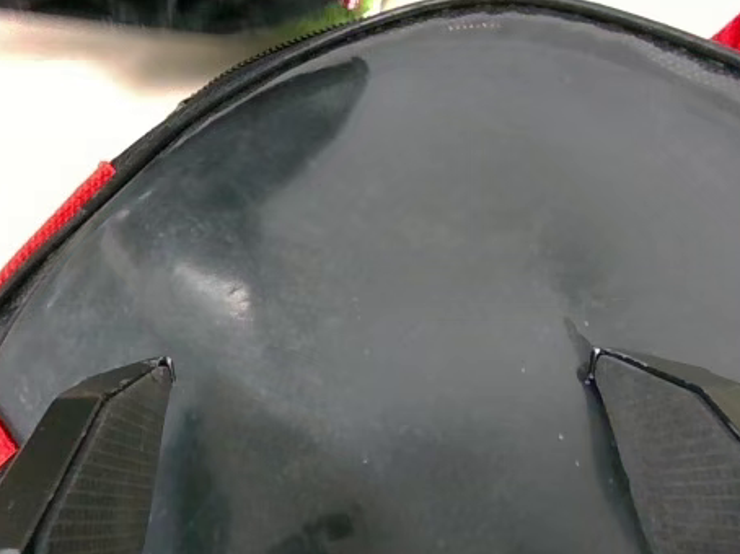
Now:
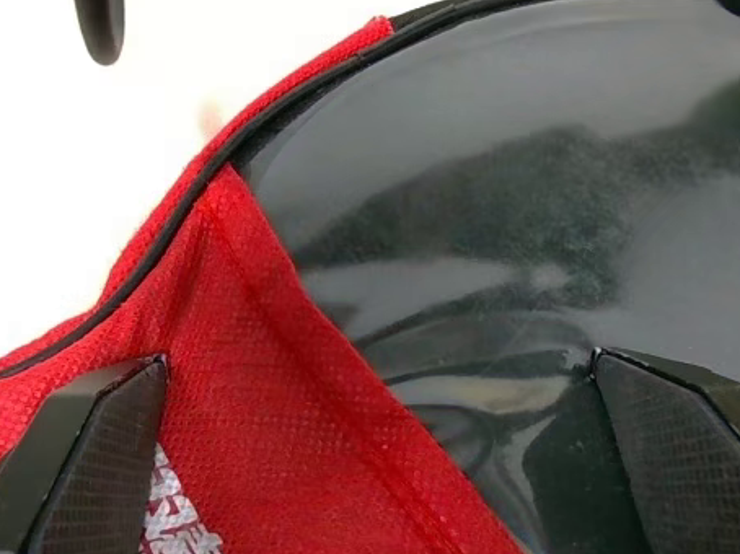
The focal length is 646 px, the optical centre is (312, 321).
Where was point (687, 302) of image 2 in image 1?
[392, 453]
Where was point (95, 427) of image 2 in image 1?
on the gripper
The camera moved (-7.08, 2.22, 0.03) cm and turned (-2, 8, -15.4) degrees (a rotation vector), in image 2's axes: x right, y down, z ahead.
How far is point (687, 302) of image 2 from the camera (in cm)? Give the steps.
Same point in image 1: (392, 453)
Lens distortion: small
With the camera's turn undone = (392, 453) rotated by (2, -8, 15.4) degrees = (268, 434)
Disparity in x = 268 - 687 = -419 px
Pixels from centre = 268 - 312 = -44 px
Depth = (focal length × move right - pixels from centre × move ahead) / disparity = (646 × (-7.08) - (-44) × 0.03) / (-419) = (-4573.68 - (-1.32)) / (-419) = -4572.36 / (-419) = 10.9 cm
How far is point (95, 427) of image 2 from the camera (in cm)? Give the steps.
Same point in image 1: it moves with the camera, so can't triangulate
Depth ≈ 7.2 cm
